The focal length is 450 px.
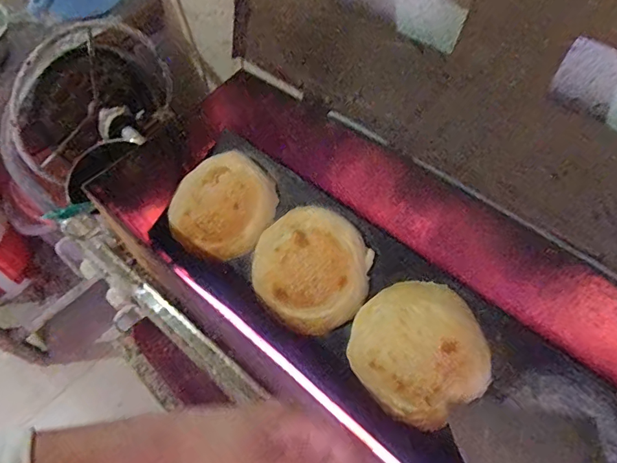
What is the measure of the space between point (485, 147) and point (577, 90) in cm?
10.0

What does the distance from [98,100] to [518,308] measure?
0.769 m

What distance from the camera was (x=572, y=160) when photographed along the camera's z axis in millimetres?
475

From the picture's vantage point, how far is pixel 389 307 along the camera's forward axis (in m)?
0.482

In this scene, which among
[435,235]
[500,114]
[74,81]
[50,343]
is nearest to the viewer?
[500,114]

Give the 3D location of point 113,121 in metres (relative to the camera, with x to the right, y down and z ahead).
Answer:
(-0.334, -0.188, 0.772)

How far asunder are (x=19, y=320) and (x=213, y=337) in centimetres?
86.9

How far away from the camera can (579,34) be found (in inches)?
16.53

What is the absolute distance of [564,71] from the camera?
44.1cm

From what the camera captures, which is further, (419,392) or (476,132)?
(476,132)

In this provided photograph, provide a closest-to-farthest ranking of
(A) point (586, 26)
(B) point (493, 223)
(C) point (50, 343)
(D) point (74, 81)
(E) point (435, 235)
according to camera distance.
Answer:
1. (A) point (586, 26)
2. (B) point (493, 223)
3. (E) point (435, 235)
4. (D) point (74, 81)
5. (C) point (50, 343)

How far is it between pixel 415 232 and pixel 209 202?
284 millimetres

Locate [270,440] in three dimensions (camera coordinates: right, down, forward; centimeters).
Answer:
(-2.7, 14.6, 31.5)

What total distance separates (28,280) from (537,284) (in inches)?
47.76

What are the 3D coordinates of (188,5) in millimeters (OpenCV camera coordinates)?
(-209, -392, 789)

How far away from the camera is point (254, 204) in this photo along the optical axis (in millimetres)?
574

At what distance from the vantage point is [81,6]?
833mm

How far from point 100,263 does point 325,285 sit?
0.442 meters

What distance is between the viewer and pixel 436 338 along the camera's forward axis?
44.3cm

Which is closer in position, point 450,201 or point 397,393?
point 397,393

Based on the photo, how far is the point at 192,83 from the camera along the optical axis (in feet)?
2.873

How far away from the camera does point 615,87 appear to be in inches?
16.86

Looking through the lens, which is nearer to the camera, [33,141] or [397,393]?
[397,393]
